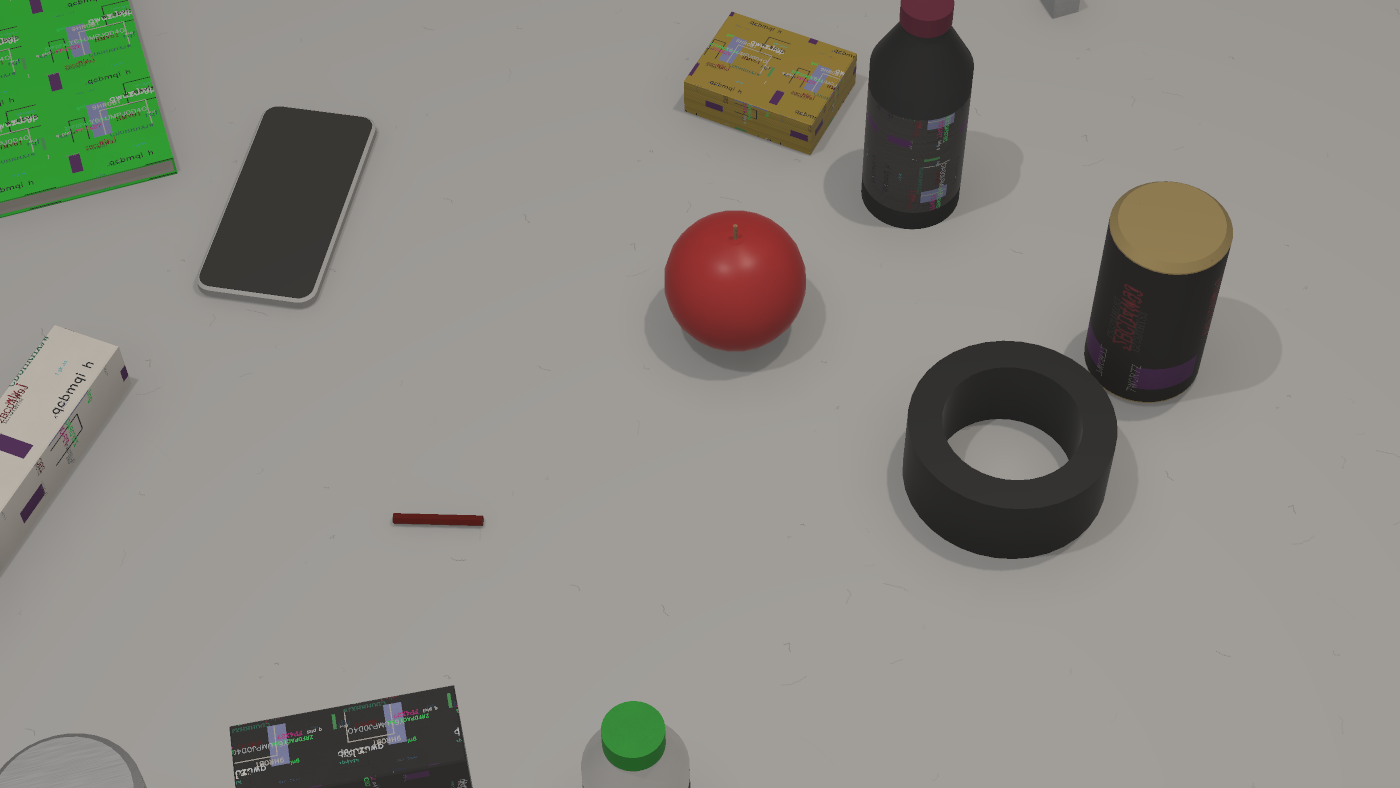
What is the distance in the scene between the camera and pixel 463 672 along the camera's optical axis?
1.245 m

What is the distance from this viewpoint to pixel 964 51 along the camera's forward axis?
1.348 metres

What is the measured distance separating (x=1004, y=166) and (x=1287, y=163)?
6.87 inches

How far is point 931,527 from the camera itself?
1296 mm

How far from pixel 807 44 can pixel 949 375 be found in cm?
28.7

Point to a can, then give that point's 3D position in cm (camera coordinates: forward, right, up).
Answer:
(1157, 290), at (126.5, 24.5, 5.5)

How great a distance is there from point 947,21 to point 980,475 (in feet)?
0.846

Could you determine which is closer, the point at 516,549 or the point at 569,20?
the point at 516,549

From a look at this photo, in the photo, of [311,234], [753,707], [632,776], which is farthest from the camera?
[311,234]

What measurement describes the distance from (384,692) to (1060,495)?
0.371 meters

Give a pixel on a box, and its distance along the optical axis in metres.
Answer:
(770,82), 1.465 metres

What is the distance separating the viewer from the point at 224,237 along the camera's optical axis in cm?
141.9

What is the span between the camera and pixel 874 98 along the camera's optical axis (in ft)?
4.473

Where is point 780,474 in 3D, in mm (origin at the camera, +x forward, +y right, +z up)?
(1320, 45, -45)

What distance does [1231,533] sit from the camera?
129.4 centimetres

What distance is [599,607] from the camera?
126.9 centimetres

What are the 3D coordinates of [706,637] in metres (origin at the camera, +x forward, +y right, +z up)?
(1.257, 0.003, -0.129)

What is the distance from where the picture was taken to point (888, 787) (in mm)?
1202

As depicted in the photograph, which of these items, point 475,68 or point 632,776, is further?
point 475,68
